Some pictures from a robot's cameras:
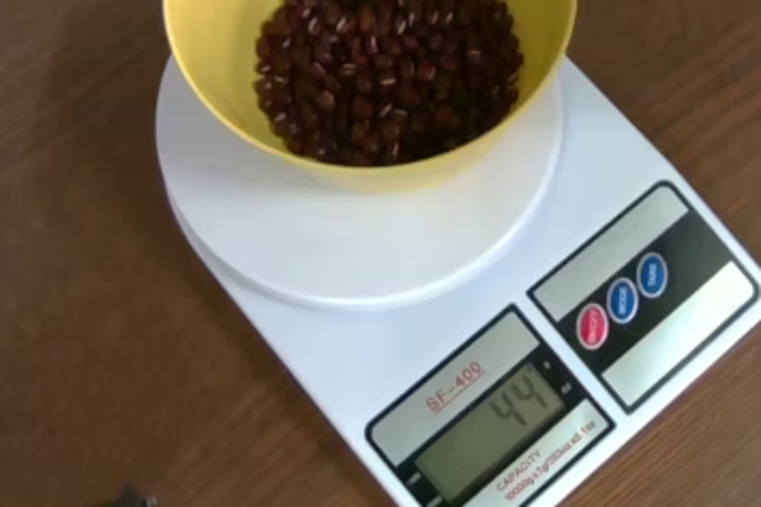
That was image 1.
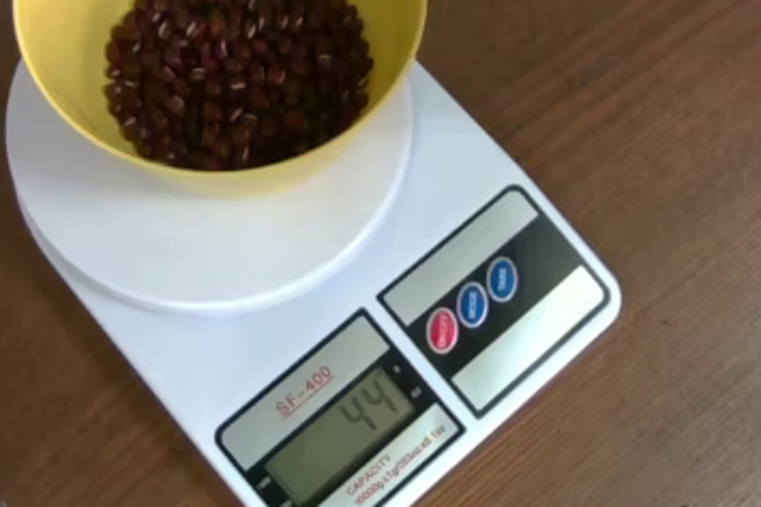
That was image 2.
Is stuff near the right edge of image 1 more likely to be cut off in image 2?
no
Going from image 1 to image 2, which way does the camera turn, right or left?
right
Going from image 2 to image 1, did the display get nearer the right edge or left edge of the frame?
right edge
